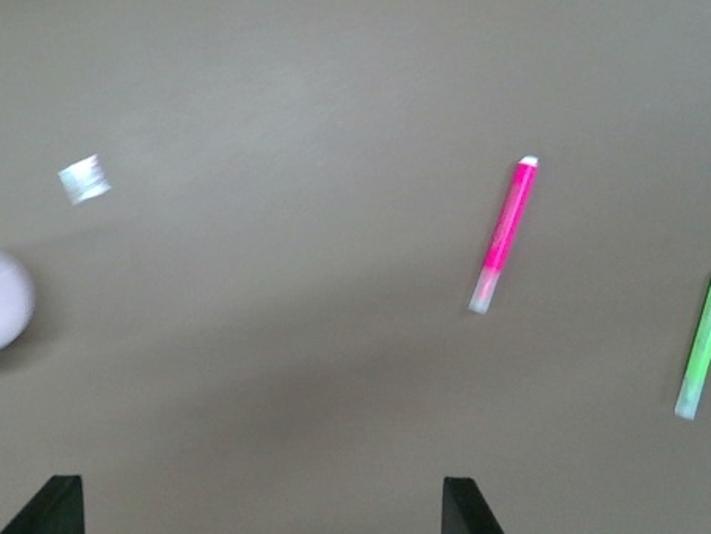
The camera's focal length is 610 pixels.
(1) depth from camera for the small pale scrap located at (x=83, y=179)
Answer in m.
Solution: It's about 0.48m away.
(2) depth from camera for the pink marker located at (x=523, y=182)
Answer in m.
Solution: It's about 0.50m away.
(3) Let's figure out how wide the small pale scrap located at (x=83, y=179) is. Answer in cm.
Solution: About 3cm across.
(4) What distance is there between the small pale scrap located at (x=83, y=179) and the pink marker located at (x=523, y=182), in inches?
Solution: approx 14in
